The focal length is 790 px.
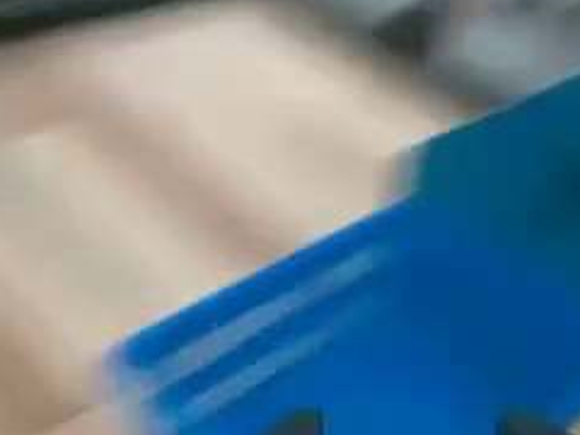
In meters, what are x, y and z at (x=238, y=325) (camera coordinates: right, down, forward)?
(-0.019, 0.040, 0.286)

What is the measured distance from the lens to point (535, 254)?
414mm

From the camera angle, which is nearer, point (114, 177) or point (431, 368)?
point (431, 368)

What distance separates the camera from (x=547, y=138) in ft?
1.43

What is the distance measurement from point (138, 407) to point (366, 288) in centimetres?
12.9

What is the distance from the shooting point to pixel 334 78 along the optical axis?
550 millimetres

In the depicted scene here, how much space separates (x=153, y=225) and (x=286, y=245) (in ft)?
0.22

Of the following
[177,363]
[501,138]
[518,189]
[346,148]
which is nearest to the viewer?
[177,363]

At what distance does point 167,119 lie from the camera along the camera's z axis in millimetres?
480

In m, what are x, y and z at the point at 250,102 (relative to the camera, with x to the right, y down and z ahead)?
(-0.024, -0.071, 0.508)

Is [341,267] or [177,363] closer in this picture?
[177,363]

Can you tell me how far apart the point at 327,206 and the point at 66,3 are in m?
0.25

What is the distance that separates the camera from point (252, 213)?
41.5 centimetres

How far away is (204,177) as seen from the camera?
438mm

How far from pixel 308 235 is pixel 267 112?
12.4 centimetres

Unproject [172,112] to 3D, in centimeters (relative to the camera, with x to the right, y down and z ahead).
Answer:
(-7.0, -6.2, 48.8)

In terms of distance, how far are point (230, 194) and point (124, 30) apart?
202mm

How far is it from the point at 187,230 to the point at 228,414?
12.3 centimetres

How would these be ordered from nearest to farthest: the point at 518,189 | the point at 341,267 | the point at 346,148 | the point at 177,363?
the point at 177,363
the point at 341,267
the point at 518,189
the point at 346,148

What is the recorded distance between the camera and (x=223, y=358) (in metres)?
0.29

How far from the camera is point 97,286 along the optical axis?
0.36 m

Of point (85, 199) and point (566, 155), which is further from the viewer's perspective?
point (566, 155)

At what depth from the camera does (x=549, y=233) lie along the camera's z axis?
430 millimetres
